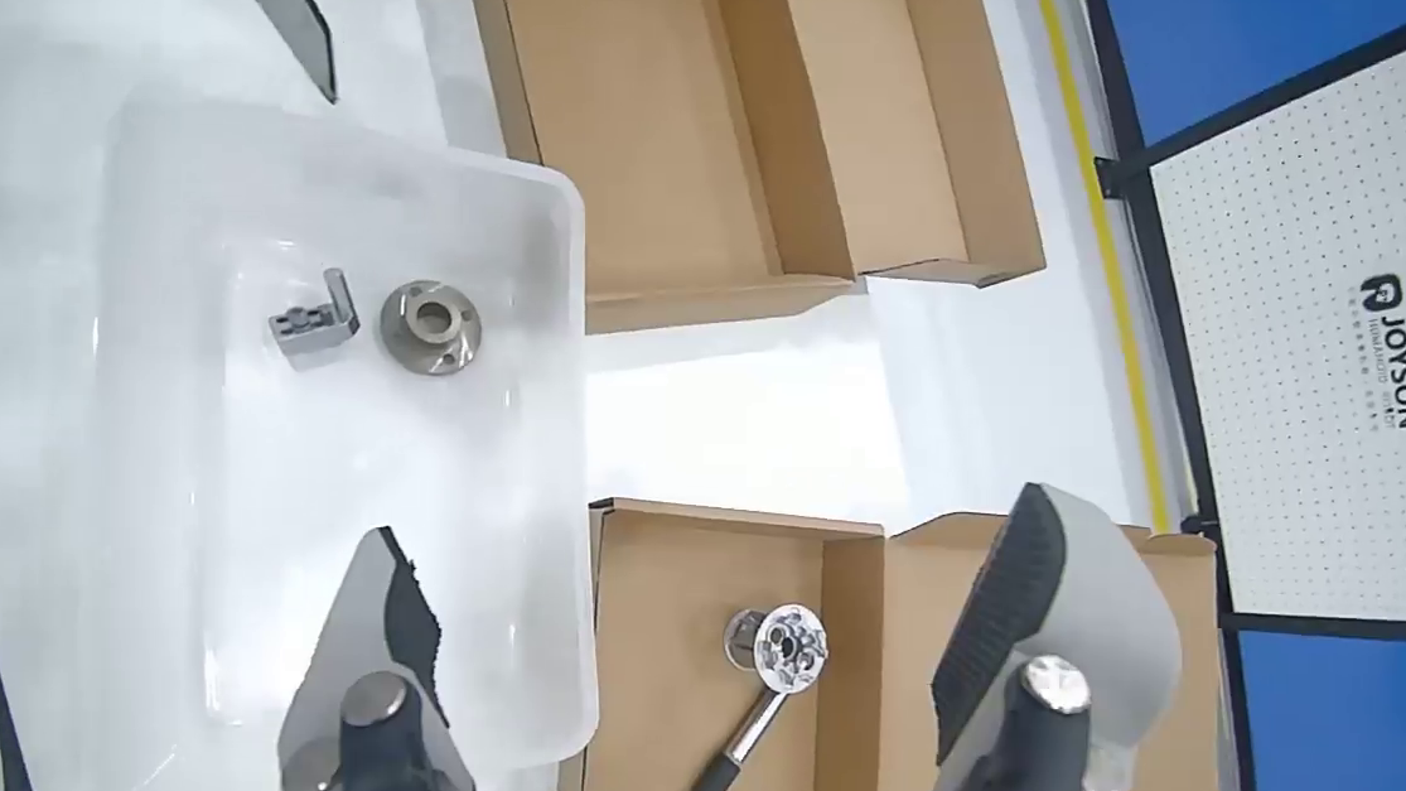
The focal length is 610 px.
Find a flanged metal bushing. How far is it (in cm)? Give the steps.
Location: (429, 329)
Endpoints: (430, 280), (430, 375)
Apparent size = 375 - 280 = 95 px
Actual size ~ 5.5 cm
Depth = focal length * actual size / apparent size = 610 * 5.5 / 95 = 35.3 cm
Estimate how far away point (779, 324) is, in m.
0.488
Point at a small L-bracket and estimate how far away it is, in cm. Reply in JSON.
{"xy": [309, 323], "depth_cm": 31.9}
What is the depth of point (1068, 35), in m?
1.761
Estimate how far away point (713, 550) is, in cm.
43.5
